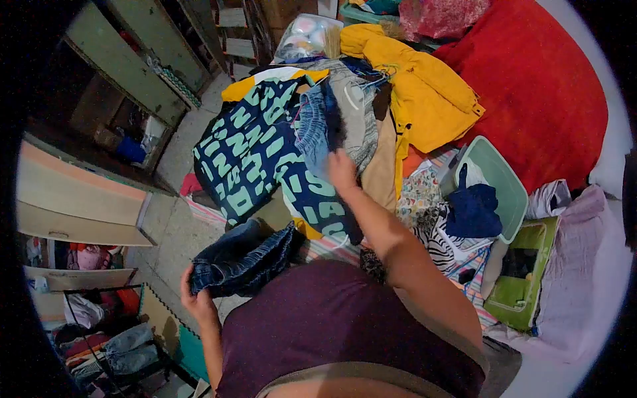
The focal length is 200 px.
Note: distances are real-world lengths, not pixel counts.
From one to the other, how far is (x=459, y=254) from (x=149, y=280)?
2.302 meters

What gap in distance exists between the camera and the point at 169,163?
1.605 m

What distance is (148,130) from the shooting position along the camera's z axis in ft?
4.030

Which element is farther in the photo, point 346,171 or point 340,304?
point 346,171

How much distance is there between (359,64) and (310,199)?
21.77 inches

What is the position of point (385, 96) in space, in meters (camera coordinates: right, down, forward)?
(0.196, -0.356, 0.619)

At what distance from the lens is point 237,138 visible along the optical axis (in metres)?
0.753

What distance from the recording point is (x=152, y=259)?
127.9 cm

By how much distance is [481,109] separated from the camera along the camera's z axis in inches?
23.31

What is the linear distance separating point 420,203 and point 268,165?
0.604 metres

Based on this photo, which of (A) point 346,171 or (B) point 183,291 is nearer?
(B) point 183,291

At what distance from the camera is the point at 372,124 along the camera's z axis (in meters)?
0.606

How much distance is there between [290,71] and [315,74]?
0.146 metres

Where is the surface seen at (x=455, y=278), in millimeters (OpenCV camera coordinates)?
(593, 364, 768)

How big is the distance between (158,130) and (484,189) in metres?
2.549

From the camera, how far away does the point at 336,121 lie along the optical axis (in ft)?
2.074

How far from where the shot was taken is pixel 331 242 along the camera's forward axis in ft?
2.637

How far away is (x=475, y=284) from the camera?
771 mm

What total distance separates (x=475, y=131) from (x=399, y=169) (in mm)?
389

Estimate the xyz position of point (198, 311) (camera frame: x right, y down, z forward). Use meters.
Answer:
(-0.241, 0.206, 0.280)
